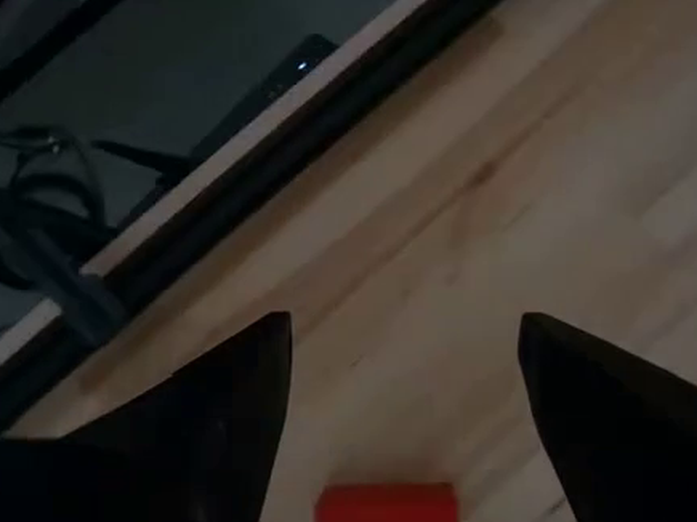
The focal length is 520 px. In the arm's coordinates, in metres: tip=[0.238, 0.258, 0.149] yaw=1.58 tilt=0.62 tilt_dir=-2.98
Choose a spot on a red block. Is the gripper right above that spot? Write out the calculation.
Red block: at (358, 508)
Going straight down, the gripper lands at: (420, 369)
Offset right in the image ≈ -0.028 m
Offset up in the image ≈ -0.059 m
Image right, in the arm's axes = (cos(yaw), sin(yaw)) = (cos(1.58), sin(1.58)) = (-0.009, 1.000)
Image up, in the arm's axes = (-sin(yaw), cos(yaw)) = (-1.000, -0.009)
Move = offset right · image right + offset up · image up = -0.028 · (-0.009, 1.000) + (-0.059) · (-1.000, -0.009) = (0.059, -0.027) m
Target = tip + move = (0.238, 0.258) + (0.059, -0.027) = (0.297, 0.231) m
Length of the move = √(0.059² + (-0.027)²) = 0.065 m
Lined up (within 0.02 m)? 0.065 ≥ 0.02, so no
